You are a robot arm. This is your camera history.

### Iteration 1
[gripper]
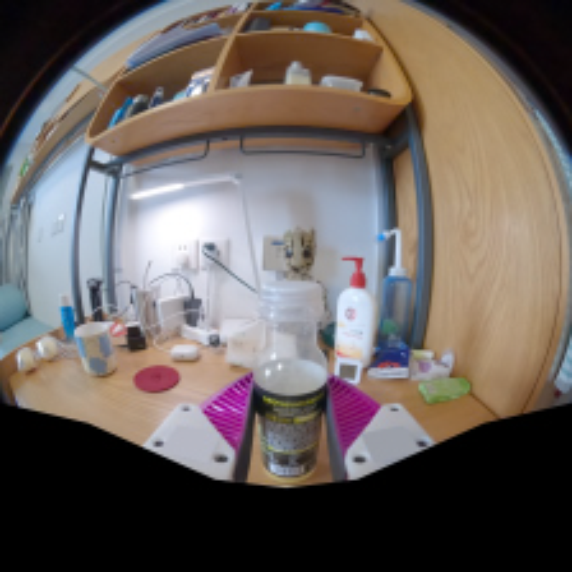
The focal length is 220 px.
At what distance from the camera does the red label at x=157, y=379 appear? 308 millimeters
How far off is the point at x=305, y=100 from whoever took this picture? 329 millimeters

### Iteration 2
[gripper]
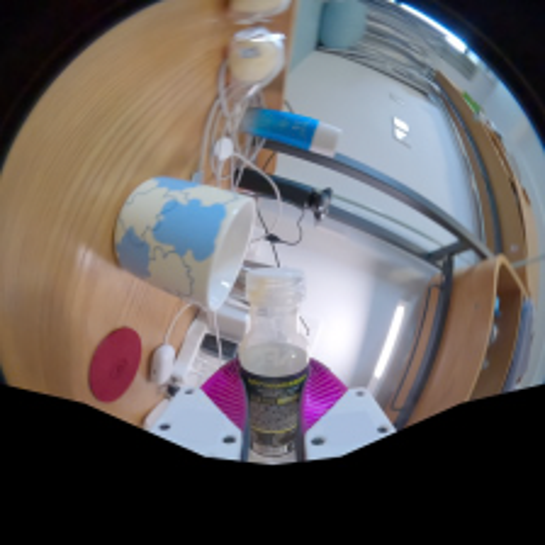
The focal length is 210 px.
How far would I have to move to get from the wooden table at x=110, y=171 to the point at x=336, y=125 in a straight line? 723 millimeters
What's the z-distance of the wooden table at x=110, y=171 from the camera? 89 millimeters
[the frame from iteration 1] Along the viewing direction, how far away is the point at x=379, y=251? 578 millimeters
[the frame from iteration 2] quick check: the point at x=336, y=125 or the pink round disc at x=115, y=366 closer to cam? the pink round disc at x=115, y=366
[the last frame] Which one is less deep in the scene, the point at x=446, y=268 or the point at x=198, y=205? the point at x=198, y=205
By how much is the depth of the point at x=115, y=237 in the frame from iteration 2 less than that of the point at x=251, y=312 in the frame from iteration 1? 508 millimeters
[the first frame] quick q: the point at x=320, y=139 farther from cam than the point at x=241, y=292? no
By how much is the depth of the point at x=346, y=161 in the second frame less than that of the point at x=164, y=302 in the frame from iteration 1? 184 millimeters
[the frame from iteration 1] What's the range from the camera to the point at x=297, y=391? 106 millimeters
